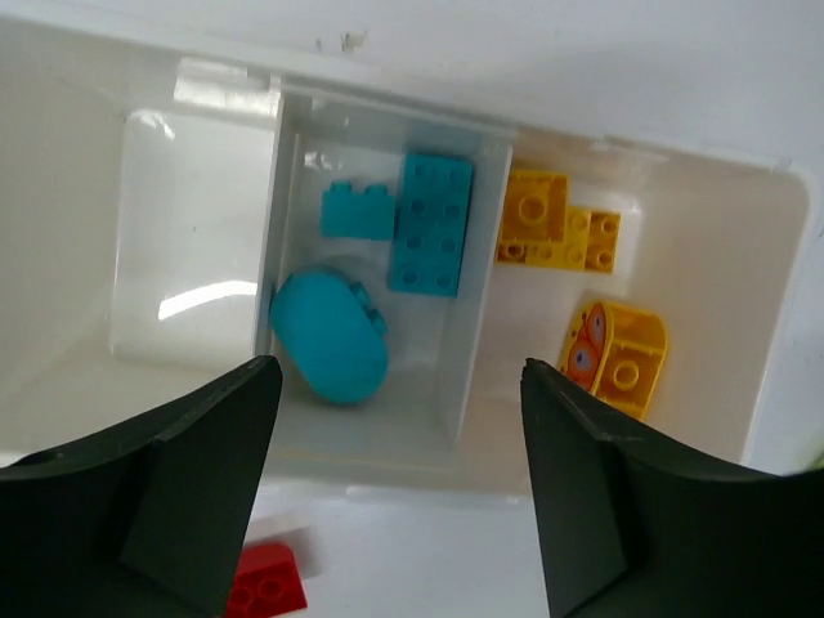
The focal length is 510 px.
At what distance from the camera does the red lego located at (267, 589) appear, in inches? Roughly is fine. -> roughly 10 in
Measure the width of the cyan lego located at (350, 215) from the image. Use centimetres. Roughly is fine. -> roughly 2 cm
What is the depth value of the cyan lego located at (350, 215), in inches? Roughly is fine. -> roughly 9 in
